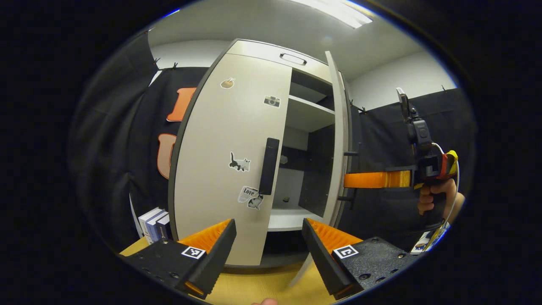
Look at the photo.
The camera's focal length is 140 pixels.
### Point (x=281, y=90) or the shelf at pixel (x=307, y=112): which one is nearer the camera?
point (x=281, y=90)

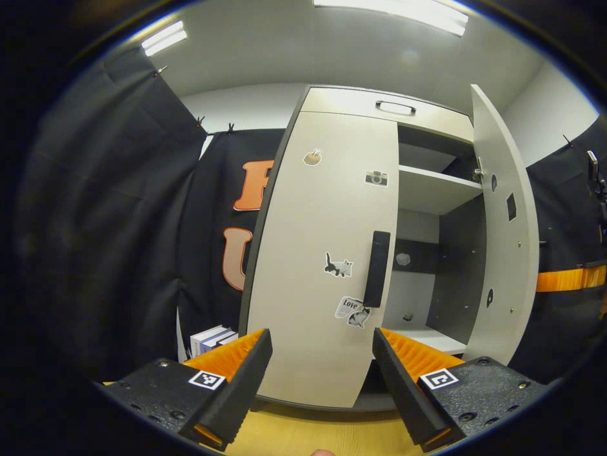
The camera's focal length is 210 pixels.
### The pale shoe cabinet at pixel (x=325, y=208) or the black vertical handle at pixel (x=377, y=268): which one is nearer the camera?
the black vertical handle

